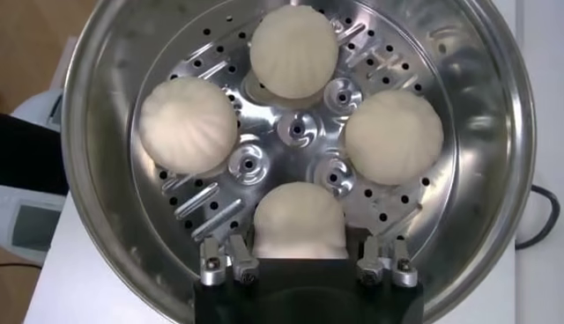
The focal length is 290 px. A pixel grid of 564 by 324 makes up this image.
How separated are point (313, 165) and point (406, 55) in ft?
0.455

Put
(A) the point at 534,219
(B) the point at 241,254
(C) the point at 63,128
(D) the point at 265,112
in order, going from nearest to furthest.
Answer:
(B) the point at 241,254, (C) the point at 63,128, (D) the point at 265,112, (A) the point at 534,219

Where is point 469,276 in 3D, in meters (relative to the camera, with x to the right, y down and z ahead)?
(0.104, 0.064, 0.161)

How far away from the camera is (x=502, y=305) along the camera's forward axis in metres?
0.360

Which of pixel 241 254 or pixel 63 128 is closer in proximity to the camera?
pixel 241 254

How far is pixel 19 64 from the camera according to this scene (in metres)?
1.194

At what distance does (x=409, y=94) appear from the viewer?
0.225m

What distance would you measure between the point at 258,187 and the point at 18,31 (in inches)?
62.67

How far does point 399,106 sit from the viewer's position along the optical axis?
0.695 ft

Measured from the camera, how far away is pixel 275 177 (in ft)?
0.800

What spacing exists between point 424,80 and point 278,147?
0.488 ft

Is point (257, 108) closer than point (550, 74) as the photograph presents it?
Yes

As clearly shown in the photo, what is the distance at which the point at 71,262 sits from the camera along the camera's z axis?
1.179 feet

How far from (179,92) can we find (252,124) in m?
0.068

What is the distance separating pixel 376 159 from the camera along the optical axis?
0.718 ft

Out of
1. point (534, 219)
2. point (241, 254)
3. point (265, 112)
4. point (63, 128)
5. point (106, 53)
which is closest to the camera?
point (241, 254)

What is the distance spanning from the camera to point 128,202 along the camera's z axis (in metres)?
0.214

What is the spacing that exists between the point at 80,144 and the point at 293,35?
167mm

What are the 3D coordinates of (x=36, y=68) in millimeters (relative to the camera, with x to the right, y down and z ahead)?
(-1039, -397, 1195)

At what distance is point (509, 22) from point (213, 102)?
51.1 cm

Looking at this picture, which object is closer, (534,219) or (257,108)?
(257,108)

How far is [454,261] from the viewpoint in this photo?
0.177m

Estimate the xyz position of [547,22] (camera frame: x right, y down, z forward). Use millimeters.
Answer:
(375, -201, 411)
